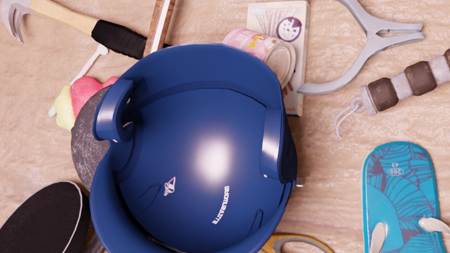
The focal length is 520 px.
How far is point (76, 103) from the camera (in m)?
0.79
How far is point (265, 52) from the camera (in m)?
0.62
